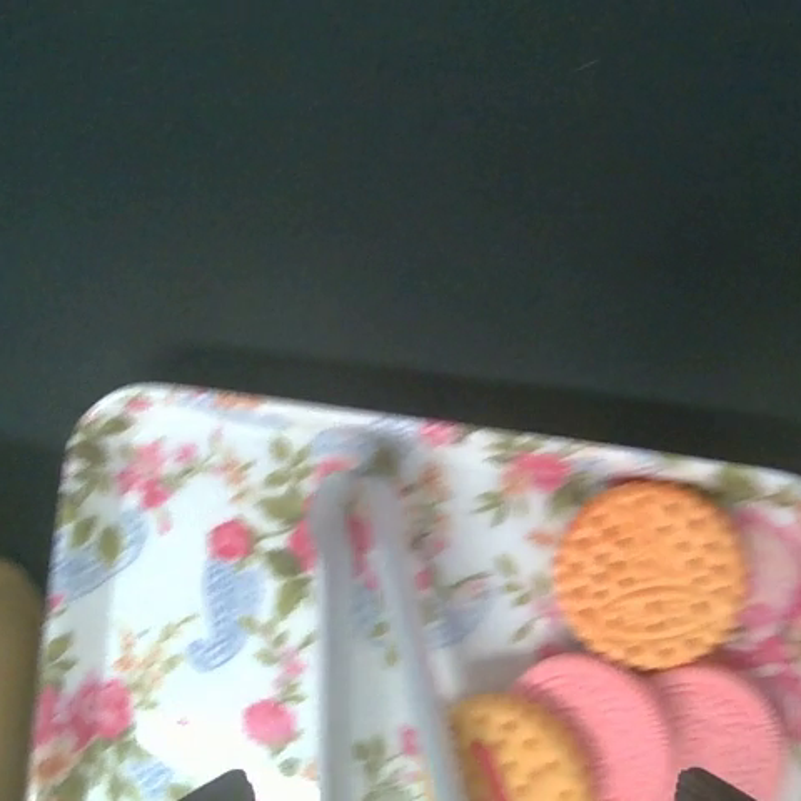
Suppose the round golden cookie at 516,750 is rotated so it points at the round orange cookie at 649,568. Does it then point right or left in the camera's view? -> right
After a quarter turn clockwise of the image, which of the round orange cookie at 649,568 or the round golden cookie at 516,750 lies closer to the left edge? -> the round golden cookie
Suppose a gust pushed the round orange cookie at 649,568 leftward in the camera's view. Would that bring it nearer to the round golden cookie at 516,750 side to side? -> yes
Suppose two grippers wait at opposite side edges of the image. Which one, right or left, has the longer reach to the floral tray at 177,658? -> right
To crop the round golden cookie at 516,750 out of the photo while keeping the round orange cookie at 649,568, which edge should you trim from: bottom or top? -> bottom
